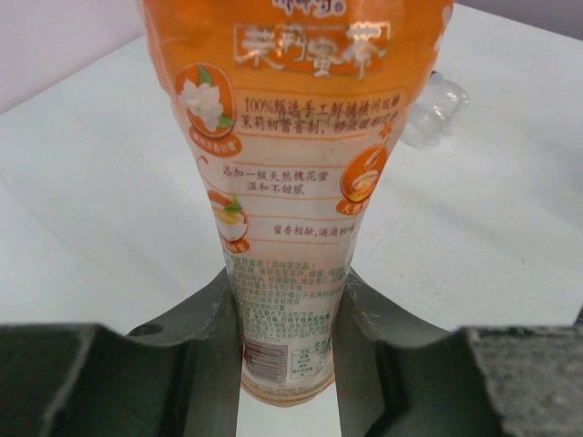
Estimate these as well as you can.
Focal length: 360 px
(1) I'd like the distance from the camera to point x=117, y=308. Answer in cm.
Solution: ~33.4 cm.
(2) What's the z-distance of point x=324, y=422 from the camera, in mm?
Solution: ~271 mm.
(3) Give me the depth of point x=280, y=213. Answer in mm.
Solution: ~79 mm.
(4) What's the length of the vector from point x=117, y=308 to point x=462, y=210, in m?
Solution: ~0.353 m.
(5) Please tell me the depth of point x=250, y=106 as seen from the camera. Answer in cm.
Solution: ~6.2 cm.
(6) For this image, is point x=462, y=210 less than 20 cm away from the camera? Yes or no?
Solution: No.
